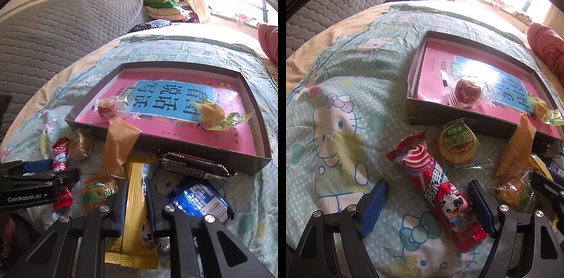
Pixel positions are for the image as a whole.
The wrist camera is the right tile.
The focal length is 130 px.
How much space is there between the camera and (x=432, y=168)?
0.099m

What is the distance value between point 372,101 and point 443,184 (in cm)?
11.4

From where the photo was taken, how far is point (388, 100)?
149 mm

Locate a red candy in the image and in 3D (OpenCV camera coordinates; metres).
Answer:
(467, 91), at (0.047, -0.053, 0.135)

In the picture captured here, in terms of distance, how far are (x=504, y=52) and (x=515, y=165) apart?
39.9cm

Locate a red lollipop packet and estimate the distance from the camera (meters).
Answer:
[438, 183], 0.094 meters

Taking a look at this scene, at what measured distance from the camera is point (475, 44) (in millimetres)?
226

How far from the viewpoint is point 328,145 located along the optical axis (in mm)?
98

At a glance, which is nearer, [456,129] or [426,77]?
[456,129]

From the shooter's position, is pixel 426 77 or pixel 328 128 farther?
pixel 426 77

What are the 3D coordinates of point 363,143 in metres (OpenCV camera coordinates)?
(-0.054, 0.003, 0.107)

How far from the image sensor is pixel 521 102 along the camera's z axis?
18.7 cm

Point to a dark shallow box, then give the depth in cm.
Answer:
(445, 119), 12.7 cm

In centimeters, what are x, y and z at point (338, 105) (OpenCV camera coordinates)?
(-9.1, -3.7, 11.5)

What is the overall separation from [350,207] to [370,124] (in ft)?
0.252

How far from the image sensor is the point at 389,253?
2.99 inches

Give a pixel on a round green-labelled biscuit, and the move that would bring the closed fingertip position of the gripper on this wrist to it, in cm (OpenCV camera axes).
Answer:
(457, 146), offset (2.3, -3.6, -1.9)

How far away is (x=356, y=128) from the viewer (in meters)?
0.109

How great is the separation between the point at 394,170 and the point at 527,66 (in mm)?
391

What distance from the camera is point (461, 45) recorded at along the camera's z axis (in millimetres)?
232

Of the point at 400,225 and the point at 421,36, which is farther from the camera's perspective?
the point at 421,36
